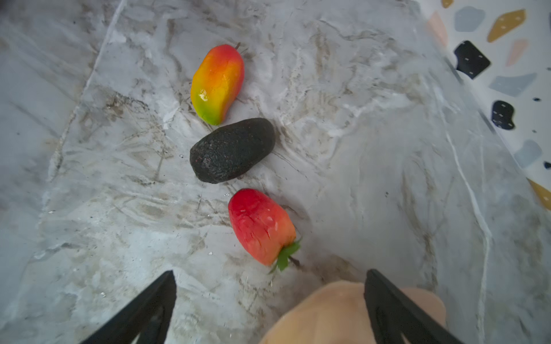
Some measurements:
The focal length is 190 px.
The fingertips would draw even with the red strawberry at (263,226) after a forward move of 2.8 inches.
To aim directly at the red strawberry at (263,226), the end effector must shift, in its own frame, down.
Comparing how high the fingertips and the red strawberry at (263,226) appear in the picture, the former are lower.
